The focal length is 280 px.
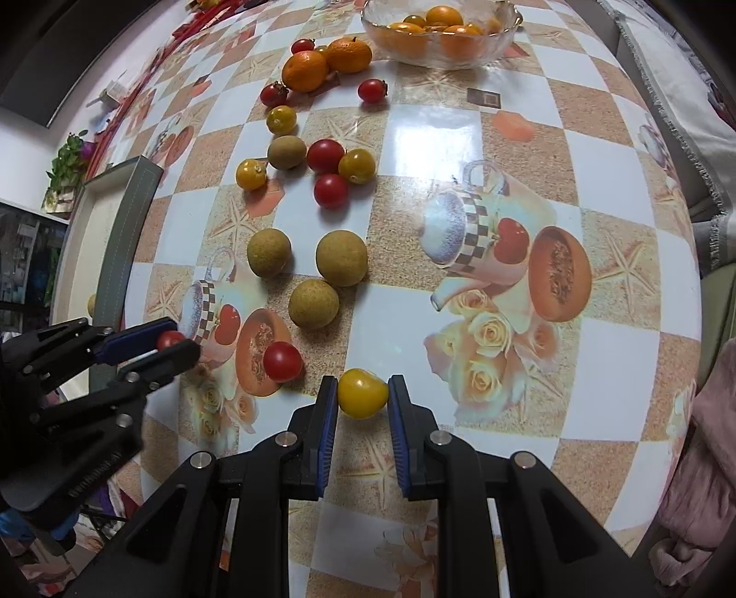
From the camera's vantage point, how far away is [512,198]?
0.445ft

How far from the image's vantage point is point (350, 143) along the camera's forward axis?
0.164 meters

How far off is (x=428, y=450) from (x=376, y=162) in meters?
0.158

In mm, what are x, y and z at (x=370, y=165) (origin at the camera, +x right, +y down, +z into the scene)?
(5, -83, 143)

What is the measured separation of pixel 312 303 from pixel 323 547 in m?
0.159

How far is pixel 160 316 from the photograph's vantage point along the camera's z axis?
19.0 centimetres

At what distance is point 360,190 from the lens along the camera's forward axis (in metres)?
0.158

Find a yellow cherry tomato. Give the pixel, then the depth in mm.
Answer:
[361,391], 107 mm

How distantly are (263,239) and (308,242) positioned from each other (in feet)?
0.094

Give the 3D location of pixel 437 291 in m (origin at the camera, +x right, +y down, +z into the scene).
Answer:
(0.039, -0.011, 0.142)

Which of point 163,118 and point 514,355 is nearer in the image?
point 514,355

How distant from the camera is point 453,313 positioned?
0.139 metres

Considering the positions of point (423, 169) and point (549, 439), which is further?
point (423, 169)

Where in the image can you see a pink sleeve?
[712, 460]

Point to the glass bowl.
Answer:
(506,41)

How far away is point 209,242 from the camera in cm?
18.3

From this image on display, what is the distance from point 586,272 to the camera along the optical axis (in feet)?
0.393

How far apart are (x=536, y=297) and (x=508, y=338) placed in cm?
2.7

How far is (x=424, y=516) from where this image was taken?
0.129m
